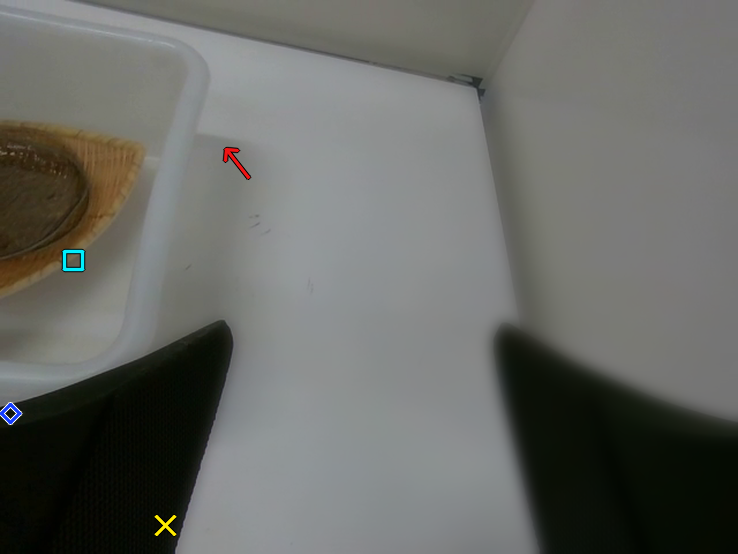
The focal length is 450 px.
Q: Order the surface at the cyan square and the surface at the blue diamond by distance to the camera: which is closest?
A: the surface at the blue diamond
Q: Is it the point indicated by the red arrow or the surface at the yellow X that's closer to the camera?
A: the surface at the yellow X
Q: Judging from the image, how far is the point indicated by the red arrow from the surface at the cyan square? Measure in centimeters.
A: 19.2 centimetres
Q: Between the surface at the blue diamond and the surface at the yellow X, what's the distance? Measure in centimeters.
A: 4.7 centimetres
